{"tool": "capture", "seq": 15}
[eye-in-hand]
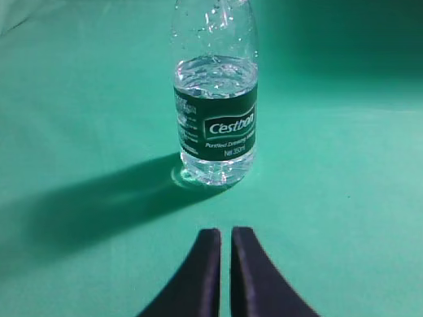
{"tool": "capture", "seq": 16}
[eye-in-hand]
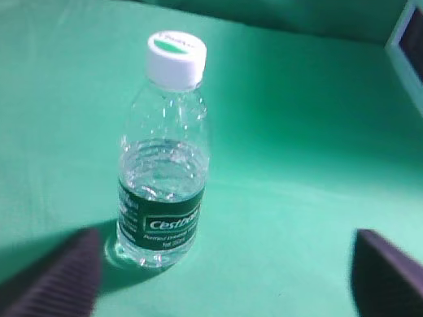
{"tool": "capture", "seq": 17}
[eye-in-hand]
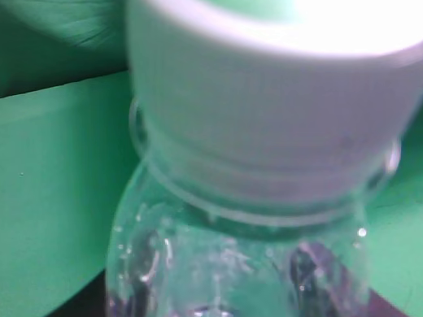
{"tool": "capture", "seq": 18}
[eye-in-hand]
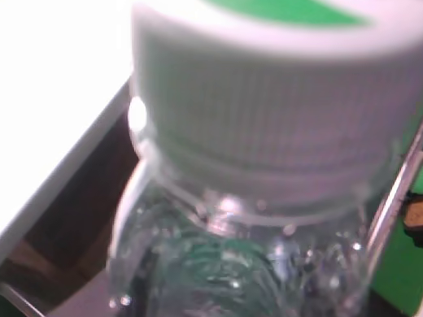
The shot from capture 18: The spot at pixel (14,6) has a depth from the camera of 39.1 cm.
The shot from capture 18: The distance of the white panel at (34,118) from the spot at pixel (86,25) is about 9.5 cm.
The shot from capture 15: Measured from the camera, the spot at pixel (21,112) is 41.6 cm away.
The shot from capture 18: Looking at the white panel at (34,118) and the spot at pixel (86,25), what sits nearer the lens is the white panel at (34,118).
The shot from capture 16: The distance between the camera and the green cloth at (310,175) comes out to 42.3 cm.
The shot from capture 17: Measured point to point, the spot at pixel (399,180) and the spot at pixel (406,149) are 5.3 cm apart.
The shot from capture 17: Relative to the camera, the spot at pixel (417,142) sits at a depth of 49.3 cm.
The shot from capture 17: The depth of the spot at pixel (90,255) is 42.5 cm.
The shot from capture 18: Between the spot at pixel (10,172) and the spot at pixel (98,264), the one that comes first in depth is the spot at pixel (10,172).
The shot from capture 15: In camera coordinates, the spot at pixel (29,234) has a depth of 29.2 cm.
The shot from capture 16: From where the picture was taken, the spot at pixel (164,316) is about 7.4 cm away.
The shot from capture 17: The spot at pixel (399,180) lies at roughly 45.6 cm from the camera.
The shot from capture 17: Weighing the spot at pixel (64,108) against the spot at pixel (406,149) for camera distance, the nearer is the spot at pixel (406,149).
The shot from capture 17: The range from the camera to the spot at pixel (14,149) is 54.2 cm.
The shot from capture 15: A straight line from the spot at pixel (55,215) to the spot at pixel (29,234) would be 2.2 cm long.
